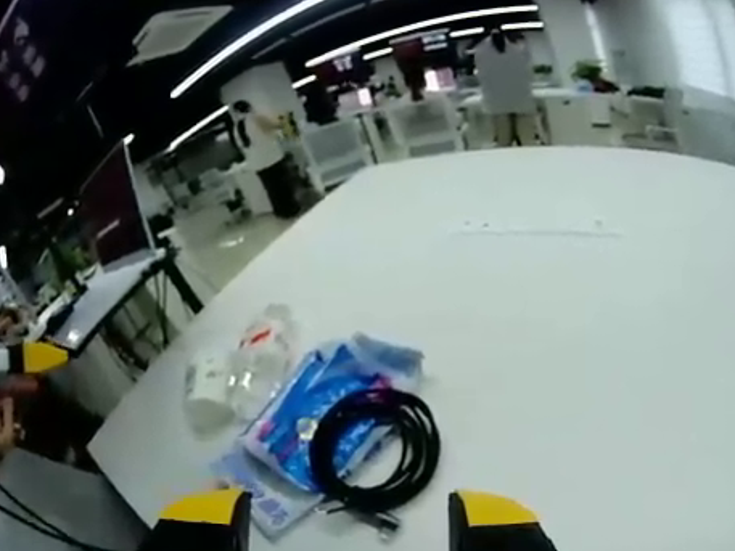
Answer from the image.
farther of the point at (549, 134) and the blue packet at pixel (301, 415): point at (549, 134)
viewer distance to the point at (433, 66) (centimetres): 286.8
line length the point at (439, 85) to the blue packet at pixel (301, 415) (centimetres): 346.8
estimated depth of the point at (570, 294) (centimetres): 35.2
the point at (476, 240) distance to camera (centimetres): 52.2
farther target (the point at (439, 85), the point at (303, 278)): point at (439, 85)
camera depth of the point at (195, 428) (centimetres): 34.9
